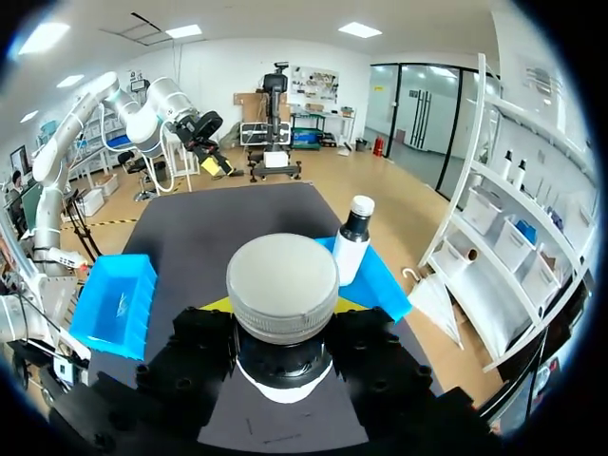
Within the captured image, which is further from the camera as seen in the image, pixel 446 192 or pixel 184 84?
pixel 184 84

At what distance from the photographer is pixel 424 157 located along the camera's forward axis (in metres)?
3.032

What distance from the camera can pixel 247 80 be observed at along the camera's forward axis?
3247mm

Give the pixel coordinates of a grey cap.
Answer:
(283,283)

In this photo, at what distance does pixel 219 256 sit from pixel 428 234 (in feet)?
7.077

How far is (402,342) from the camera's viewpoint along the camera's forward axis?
302mm

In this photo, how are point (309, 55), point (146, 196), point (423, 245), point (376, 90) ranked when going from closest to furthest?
point (423, 245), point (146, 196), point (309, 55), point (376, 90)

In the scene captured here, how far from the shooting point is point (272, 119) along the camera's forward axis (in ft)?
7.513

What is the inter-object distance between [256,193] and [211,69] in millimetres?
3928

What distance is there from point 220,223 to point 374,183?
104.30 inches

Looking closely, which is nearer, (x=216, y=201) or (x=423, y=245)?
(x=216, y=201)

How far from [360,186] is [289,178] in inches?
38.63

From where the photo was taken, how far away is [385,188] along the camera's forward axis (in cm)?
265.7

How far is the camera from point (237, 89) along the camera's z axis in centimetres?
331.3

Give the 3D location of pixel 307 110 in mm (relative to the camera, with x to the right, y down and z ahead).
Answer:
(311, -2433, 3894)

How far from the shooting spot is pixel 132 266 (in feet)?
1.142

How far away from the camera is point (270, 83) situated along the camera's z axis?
2017 mm

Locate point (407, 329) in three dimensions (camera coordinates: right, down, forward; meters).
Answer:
(0.237, 0.223, 0.326)
